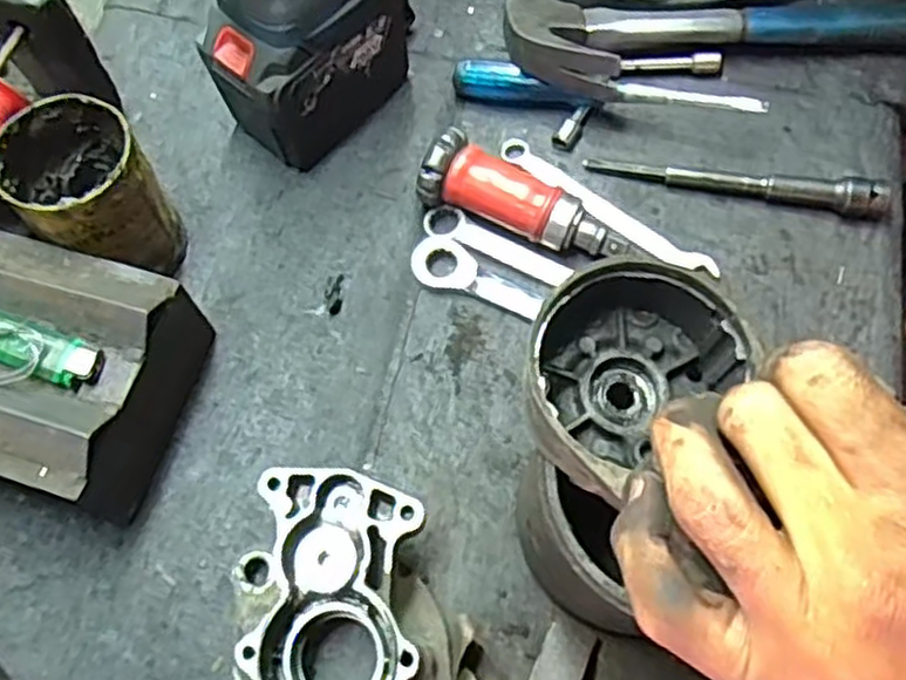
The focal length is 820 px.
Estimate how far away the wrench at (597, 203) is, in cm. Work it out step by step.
Edge pixels: (502, 145), (716, 279)
True span across the line of sight ≈ 16.1 cm
Span in pixels = √((716 - 502)² + (279 - 145)²) = 252 px
Distance = focal length × true span / span in pixels = 820 × 16.1 / 252 = 52.4 cm
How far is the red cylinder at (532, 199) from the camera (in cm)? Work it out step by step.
Edge pixels: (436, 139), (634, 253)
True span across the line of sight ≈ 14.1 cm
Span in pixels = √((634 - 436)² + (253 - 139)²) = 228 px
Distance = focal length × true span / span in pixels = 820 × 14.1 / 228 = 50.7 cm
